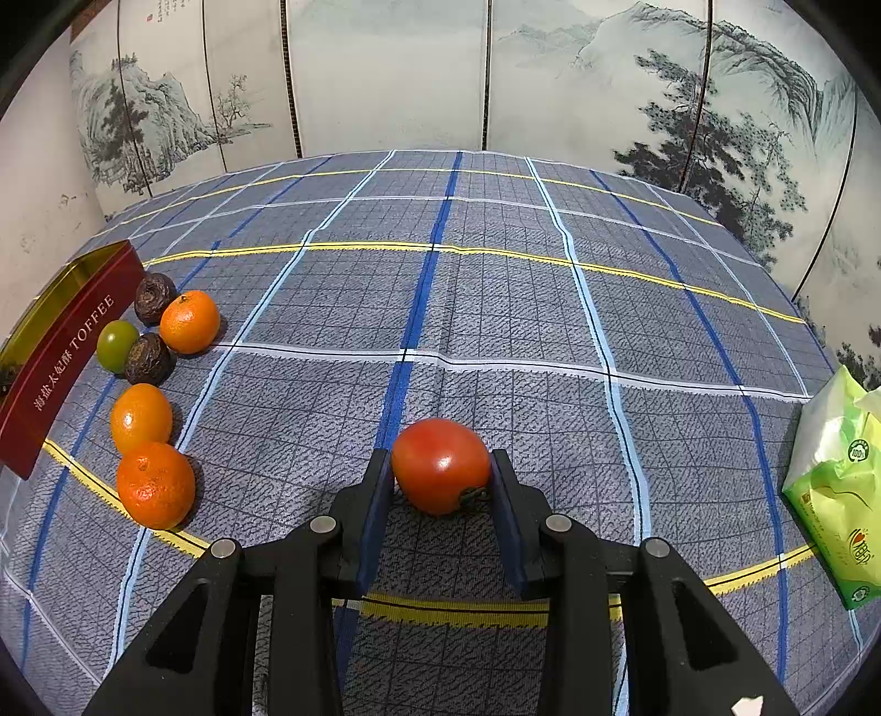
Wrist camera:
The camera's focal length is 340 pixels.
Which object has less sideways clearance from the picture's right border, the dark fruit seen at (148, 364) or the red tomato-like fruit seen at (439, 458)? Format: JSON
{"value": "the red tomato-like fruit"}
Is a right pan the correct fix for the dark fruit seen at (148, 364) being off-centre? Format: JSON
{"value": "no"}
